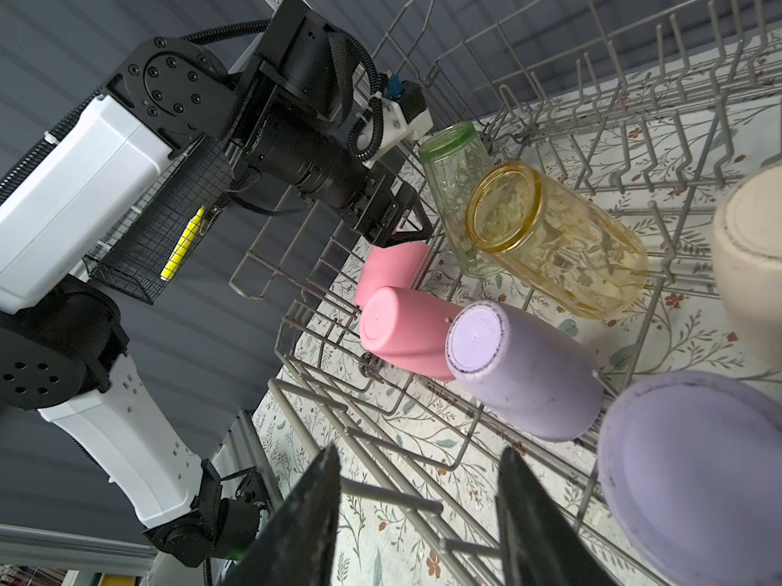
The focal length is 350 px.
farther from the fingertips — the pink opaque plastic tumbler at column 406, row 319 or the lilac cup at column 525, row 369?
pink opaque plastic tumbler
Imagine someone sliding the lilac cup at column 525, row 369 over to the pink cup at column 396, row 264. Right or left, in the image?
left
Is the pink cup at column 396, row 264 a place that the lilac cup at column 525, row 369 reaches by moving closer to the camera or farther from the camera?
farther
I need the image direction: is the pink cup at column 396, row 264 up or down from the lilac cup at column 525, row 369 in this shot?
up
